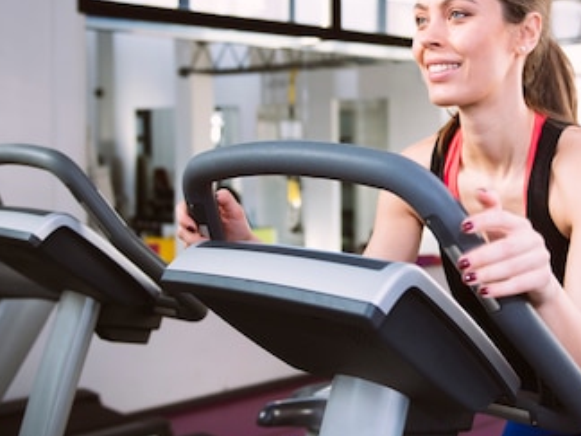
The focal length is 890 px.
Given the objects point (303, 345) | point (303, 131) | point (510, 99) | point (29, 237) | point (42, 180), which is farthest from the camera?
point (303, 131)

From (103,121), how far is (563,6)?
7417 mm

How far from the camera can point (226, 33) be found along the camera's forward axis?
5337 millimetres

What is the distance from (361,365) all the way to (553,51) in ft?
2.80

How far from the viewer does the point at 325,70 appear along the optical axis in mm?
10479

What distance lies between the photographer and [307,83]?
35.9 ft

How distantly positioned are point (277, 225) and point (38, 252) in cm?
983

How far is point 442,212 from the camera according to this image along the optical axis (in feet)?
2.95

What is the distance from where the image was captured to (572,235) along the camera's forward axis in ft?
4.19

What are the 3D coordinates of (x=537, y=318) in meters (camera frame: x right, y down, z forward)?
(0.27, 0.11, 0.96)

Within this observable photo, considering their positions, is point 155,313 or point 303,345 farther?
point 155,313

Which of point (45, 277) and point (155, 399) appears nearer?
point (45, 277)

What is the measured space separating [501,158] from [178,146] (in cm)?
970

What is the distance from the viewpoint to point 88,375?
4.63 metres

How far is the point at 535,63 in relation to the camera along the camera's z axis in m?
1.61

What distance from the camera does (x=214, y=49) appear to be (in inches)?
478

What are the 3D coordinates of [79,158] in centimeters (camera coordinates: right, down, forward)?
(-104, -30, 458)

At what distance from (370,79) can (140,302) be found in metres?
8.11

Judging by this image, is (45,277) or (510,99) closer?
(510,99)

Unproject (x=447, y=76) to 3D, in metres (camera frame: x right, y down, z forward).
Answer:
(0.24, -0.22, 1.34)

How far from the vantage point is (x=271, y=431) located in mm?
4596

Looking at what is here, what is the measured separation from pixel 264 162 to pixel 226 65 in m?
11.5

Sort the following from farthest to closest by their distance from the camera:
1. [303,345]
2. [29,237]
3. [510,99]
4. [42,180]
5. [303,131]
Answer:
1. [303,131]
2. [42,180]
3. [29,237]
4. [510,99]
5. [303,345]
